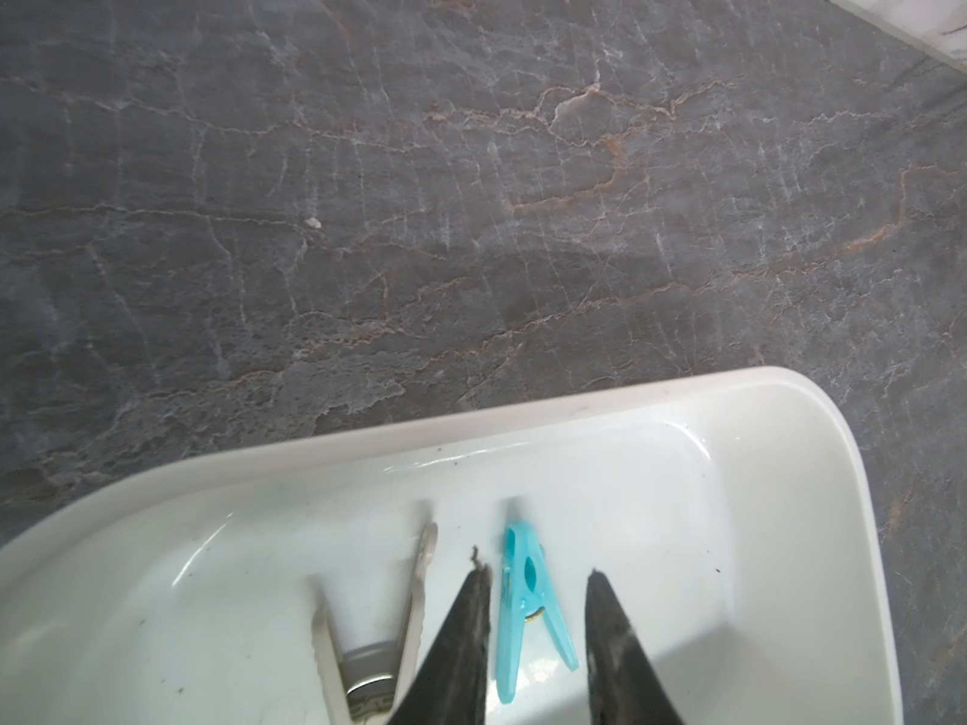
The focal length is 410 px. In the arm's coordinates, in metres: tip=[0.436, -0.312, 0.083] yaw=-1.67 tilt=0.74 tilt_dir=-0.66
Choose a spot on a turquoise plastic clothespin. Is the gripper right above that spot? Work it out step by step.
Turquoise plastic clothespin: pixel (510, 617)
Where the gripper would land: (463, 527)
Gap right in the image ≈ 0.016 m
Gap up in the image ≈ -0.028 m
Image right, in the arm's axes = (cos(yaw), sin(yaw)) = (cos(-1.67), sin(-1.67)) = (-0.099, -0.995)
Image up, in the arm's axes = (-sin(yaw), cos(yaw)) = (0.995, -0.099)
Move = gap right × image right + gap up × image up = 0.016 × (-0.099, -0.995) + (-0.028) × (0.995, -0.099) = (-0.029, -0.013) m
Target = tip + move = (0.436, -0.312) + (-0.029, -0.013) = (0.407, -0.325) m
Distance to move = √((-0.029)² + (-0.013)²) = 0.032 m
Lined up (within 0.02 m)? 0.032 ≥ 0.02, so no
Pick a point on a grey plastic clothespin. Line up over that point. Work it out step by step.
Grey plastic clothespin: pixel (414, 590)
Where the gripper would land: (463, 527)
Gap right in the image ≈ -0.016 m
Gap up in the image ≈ -0.017 m
Image right, in the arm's axes = (cos(yaw), sin(yaw)) = (cos(-1.67), sin(-1.67)) = (-0.099, -0.995)
Image up, in the arm's axes = (-sin(yaw), cos(yaw)) = (0.995, -0.099)
Move = gap right × image right + gap up × image up = -0.016 × (-0.099, -0.995) + (-0.017) × (0.995, -0.099) = (-0.015, 0.018) m
Target = tip + move = (0.436, -0.312) + (-0.015, 0.018) = (0.421, -0.294) m
Distance to move = √((-0.015)² + 0.018²) = 0.023 m
Already lined up (within 0.02 m)? 0.023 ≥ 0.02, so no
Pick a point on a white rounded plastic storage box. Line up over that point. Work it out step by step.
White rounded plastic storage box: pixel (848, 452)
Where the gripper would land: (463, 527)
Gap right in the image ≈ 0.122 m
Gap up in the image ≈ 0.025 m
Image right, in the arm's axes = (cos(yaw), sin(yaw)) = (cos(-1.67), sin(-1.67)) = (-0.099, -0.995)
Image up, in the arm's axes = (-sin(yaw), cos(yaw)) = (0.995, -0.099)
Move = gap right × image right + gap up × image up = 0.122 × (-0.099, -0.995) + 0.025 × (0.995, -0.099) = (0.013, -0.124) m
Target = tip + move = (0.436, -0.312) + (0.013, -0.124) = (0.449, -0.436) m
Distance to move = √(0.013² + (-0.124)²) = 0.125 m
Already lined up (within 0.02 m)? 0.125 ≥ 0.02, so no
